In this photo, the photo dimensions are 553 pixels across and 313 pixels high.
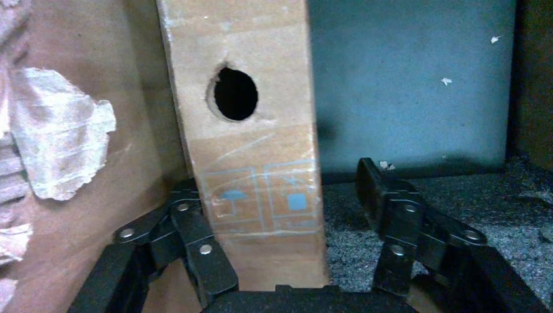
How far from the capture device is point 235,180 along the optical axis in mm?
110

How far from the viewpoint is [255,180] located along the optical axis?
10.9 cm

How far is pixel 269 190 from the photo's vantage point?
0.361ft
